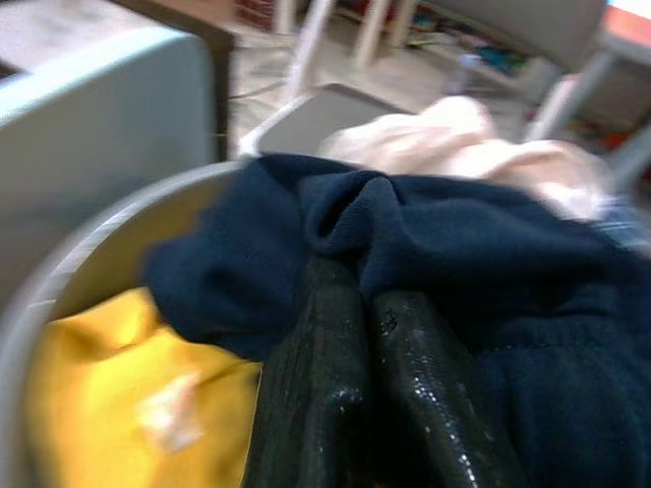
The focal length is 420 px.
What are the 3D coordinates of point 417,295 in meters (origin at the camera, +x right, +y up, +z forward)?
(0.016, -0.009, 0.073)

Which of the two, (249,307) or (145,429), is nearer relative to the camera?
(249,307)

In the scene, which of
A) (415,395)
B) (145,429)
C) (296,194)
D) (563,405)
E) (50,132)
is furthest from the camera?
(50,132)

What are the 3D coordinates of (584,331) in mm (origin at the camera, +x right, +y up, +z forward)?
(60, -20, 95)

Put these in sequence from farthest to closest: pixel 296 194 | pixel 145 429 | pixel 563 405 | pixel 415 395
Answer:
pixel 145 429, pixel 296 194, pixel 563 405, pixel 415 395

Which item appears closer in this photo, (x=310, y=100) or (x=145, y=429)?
(x=145, y=429)

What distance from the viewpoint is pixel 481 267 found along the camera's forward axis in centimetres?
8.5

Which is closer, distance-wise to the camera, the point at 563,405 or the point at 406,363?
the point at 406,363

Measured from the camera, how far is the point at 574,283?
3.96 inches

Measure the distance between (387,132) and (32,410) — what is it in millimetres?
225

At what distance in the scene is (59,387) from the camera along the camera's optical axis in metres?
0.189

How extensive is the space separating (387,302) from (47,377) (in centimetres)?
19.3

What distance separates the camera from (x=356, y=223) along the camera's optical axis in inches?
3.30

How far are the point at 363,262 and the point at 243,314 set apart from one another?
0.038 meters

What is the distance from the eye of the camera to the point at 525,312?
0.098m

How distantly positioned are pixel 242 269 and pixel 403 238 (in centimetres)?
4.4

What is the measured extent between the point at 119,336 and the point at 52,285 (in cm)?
4.4

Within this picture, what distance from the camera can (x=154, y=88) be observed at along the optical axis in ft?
0.997

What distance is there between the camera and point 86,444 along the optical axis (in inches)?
6.79

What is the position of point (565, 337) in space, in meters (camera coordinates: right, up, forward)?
(0.054, -0.021, 0.094)

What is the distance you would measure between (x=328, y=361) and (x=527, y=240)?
58mm

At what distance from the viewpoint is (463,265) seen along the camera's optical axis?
0.270 ft

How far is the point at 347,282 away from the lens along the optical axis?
0.076m
